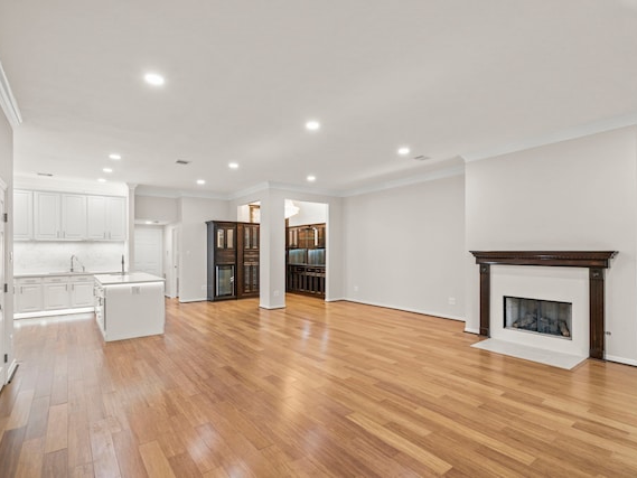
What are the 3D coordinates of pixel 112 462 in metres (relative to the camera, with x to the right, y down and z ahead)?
(-1.32, 1.44, 2.22)

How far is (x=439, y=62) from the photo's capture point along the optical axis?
2.74 m

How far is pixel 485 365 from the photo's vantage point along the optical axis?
391 cm

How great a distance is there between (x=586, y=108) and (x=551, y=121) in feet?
1.32

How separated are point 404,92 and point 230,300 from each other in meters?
7.19

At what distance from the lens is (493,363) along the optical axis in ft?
13.1

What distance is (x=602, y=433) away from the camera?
246 centimetres

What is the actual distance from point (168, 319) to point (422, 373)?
16.7ft

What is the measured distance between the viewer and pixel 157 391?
334 centimetres

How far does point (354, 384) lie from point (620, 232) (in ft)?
11.8

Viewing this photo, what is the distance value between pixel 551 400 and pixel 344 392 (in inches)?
73.1

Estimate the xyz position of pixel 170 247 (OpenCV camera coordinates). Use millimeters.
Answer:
(-4156, 255, 9702)

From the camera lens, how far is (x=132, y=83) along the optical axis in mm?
3170

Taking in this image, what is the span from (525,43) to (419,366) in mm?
3256

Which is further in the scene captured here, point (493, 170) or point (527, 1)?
point (493, 170)

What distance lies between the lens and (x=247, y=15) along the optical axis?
2.23 metres

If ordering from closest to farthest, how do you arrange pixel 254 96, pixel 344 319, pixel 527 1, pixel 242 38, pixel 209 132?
1. pixel 527 1
2. pixel 242 38
3. pixel 254 96
4. pixel 209 132
5. pixel 344 319

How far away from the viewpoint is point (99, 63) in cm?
283

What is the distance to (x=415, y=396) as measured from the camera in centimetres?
310

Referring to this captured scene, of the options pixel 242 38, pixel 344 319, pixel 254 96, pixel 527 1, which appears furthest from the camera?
pixel 344 319

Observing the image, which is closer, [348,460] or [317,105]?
[348,460]

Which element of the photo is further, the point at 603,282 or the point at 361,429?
the point at 603,282

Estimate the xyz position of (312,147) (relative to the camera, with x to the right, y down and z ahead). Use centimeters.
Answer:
(-8, -138, 513)
